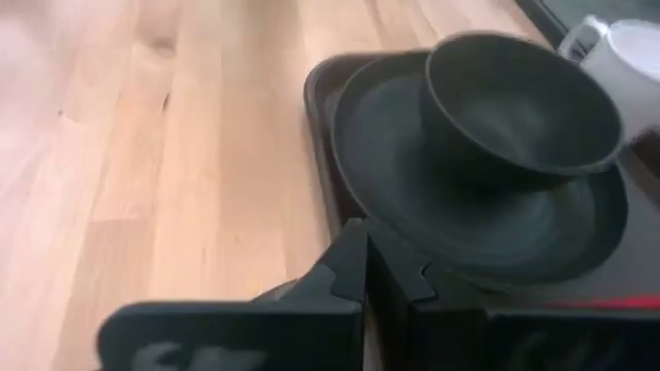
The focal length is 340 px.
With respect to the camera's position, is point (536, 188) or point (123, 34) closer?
point (536, 188)

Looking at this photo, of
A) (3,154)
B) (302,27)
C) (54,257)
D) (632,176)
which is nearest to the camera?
(54,257)

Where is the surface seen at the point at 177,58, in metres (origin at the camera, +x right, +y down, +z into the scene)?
(-0.160, -0.132, 0.350)

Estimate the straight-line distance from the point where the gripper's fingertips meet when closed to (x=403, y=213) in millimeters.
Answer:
163

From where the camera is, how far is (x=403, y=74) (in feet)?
1.106

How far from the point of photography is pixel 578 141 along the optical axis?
26.5cm

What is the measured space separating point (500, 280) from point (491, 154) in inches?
3.37

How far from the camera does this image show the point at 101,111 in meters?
0.300

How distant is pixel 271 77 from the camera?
34.9 cm

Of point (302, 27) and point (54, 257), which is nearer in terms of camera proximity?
point (54, 257)

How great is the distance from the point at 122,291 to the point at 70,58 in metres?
0.257

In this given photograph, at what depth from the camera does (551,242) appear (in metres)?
0.264

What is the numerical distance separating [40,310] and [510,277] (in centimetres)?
31.0

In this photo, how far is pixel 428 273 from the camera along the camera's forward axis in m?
0.069

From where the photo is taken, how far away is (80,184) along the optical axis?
258mm

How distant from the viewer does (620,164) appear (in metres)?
0.332

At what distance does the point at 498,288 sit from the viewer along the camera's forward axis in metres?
0.214

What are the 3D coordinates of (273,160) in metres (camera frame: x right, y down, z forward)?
(-0.049, -0.020, 0.292)

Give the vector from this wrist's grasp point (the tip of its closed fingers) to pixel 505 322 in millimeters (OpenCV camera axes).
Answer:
(7, -4, -75)

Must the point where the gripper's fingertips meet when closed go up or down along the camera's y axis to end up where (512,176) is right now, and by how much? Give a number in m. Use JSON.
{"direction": "up", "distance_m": 0.023}

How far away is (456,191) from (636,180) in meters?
0.196

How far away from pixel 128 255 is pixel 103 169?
0.268ft

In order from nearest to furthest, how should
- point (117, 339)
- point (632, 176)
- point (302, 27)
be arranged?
point (117, 339)
point (632, 176)
point (302, 27)

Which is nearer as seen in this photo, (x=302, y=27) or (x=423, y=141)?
(x=423, y=141)

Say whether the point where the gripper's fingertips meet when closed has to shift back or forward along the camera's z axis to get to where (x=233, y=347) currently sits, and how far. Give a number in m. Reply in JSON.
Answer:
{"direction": "back", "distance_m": 0.073}

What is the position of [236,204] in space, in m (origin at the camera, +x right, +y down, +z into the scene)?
(-0.074, 0.017, 0.265)

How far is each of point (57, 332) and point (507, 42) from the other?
0.397 m
